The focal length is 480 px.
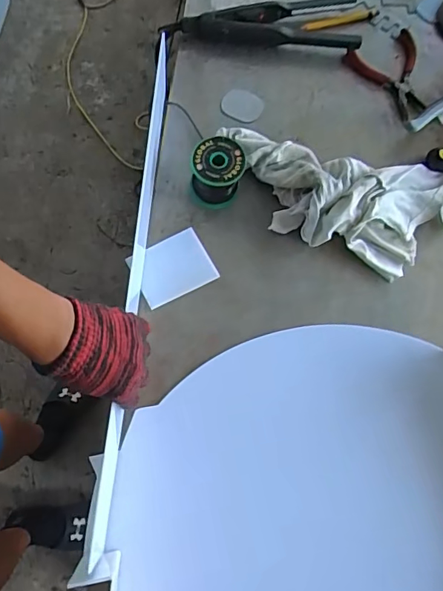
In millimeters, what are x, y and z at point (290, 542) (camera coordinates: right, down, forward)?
(96, 353, 683)

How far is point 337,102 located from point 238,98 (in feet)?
0.48

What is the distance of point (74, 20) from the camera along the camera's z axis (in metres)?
1.67

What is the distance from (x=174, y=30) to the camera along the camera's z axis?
0.75 m

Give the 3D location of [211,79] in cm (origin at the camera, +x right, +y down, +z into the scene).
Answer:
(-1.9, -32.8, 74.5)

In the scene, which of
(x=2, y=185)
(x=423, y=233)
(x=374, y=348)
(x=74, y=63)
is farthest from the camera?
(x=74, y=63)

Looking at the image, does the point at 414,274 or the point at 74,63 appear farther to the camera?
the point at 74,63

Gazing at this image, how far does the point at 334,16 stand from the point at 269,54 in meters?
0.12

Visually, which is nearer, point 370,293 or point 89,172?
point 370,293

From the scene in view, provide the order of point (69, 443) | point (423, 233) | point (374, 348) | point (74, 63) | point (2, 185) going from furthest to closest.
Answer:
point (74, 63) → point (2, 185) → point (69, 443) → point (423, 233) → point (374, 348)

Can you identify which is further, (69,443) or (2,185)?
(2,185)

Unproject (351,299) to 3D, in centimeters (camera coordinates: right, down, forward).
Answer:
(16.8, 0.6, 65.6)

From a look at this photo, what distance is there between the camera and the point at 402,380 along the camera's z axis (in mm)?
640

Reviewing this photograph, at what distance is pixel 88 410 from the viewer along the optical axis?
1.24 meters

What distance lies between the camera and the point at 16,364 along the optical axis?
4.274 feet

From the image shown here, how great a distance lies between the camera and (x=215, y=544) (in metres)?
0.69

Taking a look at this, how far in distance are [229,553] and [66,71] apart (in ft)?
5.13

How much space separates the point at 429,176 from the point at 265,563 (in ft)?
1.95

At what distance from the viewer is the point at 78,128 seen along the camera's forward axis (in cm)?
155.3

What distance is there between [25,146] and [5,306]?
4.413 ft

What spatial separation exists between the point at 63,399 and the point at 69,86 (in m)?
1.05

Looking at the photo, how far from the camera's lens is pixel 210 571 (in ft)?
2.21

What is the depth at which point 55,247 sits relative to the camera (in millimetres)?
1403
